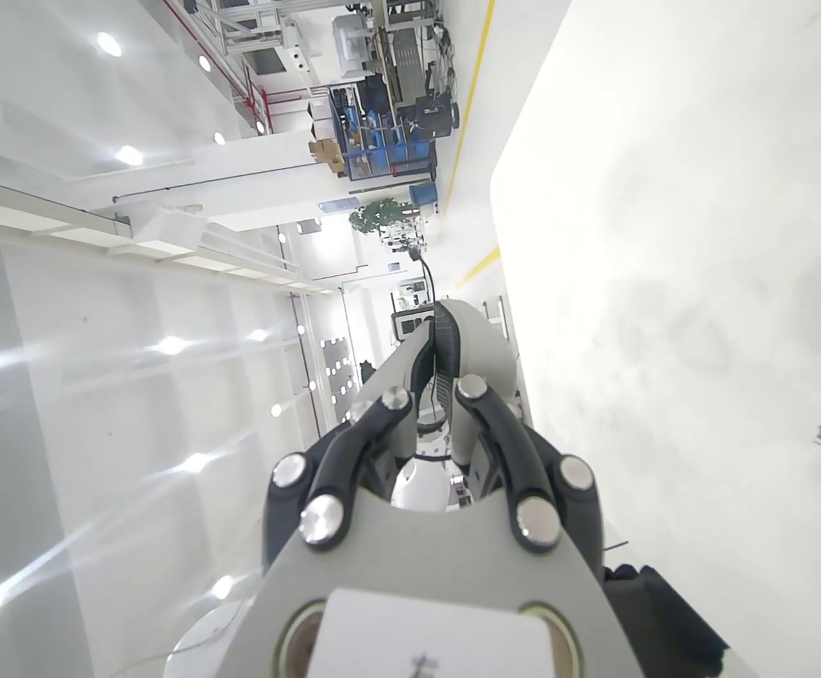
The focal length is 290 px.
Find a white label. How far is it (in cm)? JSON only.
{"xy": [369, 634], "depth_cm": 4.4}
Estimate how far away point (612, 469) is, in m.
0.35
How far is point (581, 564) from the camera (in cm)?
5.5
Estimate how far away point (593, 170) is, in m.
0.29
